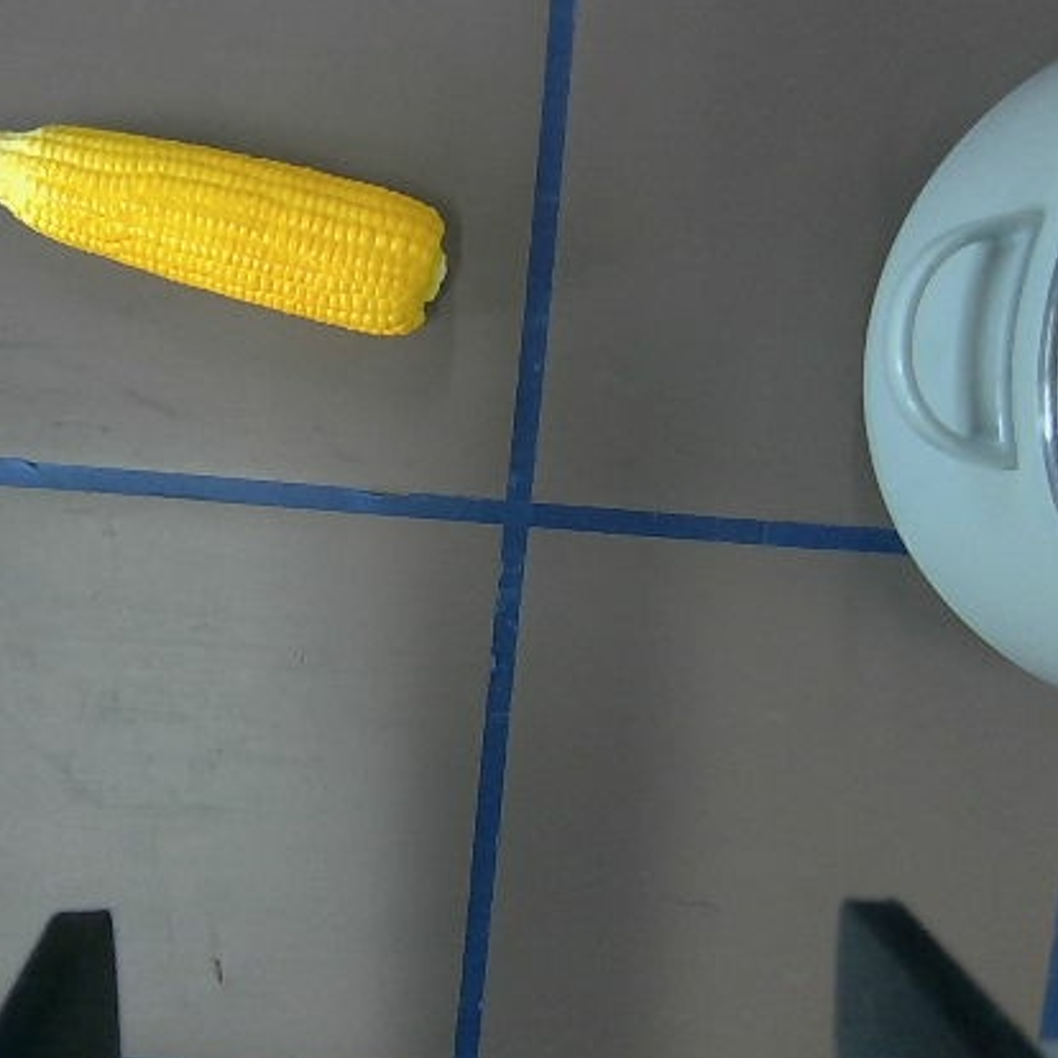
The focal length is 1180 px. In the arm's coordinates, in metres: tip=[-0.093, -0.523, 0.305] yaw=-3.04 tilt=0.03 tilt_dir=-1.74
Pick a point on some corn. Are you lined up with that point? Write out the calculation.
Corn: at (203, 228)
Where the gripper would land: (401, 595)
Offset right in the image ≈ -0.069 m
Offset up in the image ≈ 0.135 m
Image right, in the arm's axes = (cos(yaw), sin(yaw)) = (cos(-3.04), sin(-3.04)) = (-0.995, -0.101)
Image up, in the arm's axes = (-sin(yaw), cos(yaw)) = (0.101, -0.995)
Move = offset right * image right + offset up * image up = -0.069 * (-0.995, -0.101) + 0.135 * (0.101, -0.995) = (0.082, -0.127) m
New position = tip + move = (-0.093, -0.523) + (0.082, -0.127) = (-0.011, -0.650) m
Length of the move = sqrt(0.082^2 + (-0.127)^2) = 0.151 m
Lined up (within 0.02 m)? 0.151 >= 0.02, so no
